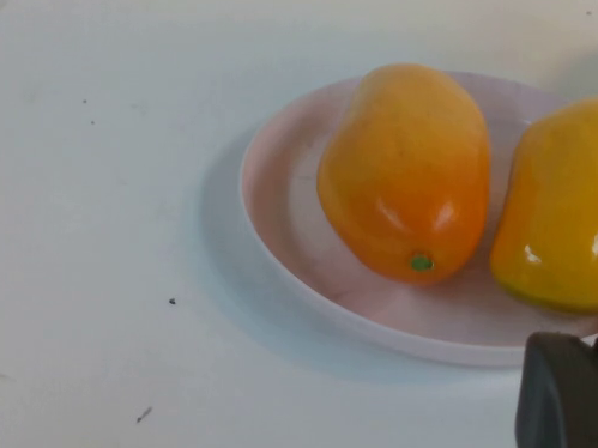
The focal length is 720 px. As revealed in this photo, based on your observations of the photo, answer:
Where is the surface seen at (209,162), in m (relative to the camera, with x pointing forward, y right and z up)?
(0.355, -0.044, 0.030)

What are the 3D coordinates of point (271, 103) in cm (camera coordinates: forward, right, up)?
(39.7, -1.5, 6.6)

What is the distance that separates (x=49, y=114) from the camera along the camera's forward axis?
38.1 centimetres

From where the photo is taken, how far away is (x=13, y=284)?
0.29 metres

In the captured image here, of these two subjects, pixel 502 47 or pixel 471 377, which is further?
pixel 502 47

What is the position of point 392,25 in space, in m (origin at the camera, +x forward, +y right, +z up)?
(0.471, 0.060, 0.128)

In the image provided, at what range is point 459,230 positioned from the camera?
25.1 centimetres

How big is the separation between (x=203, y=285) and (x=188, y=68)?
0.17m

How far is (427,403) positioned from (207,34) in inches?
11.38

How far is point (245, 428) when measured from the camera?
0.795 ft

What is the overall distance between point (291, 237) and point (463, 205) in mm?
85

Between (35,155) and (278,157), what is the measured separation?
0.12 metres

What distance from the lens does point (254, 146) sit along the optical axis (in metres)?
0.34

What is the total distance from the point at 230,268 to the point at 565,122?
0.478 feet

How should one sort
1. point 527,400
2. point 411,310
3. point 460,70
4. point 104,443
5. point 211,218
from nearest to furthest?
point 527,400, point 104,443, point 411,310, point 211,218, point 460,70

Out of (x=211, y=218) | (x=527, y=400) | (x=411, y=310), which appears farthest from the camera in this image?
(x=211, y=218)

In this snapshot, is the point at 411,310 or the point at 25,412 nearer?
the point at 25,412

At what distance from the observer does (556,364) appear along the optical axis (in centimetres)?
9.5

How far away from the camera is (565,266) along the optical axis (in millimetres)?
249

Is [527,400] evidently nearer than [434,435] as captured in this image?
Yes

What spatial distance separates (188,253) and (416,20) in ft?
0.84

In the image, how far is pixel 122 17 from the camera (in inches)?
18.42

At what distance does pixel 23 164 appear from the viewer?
1.144ft
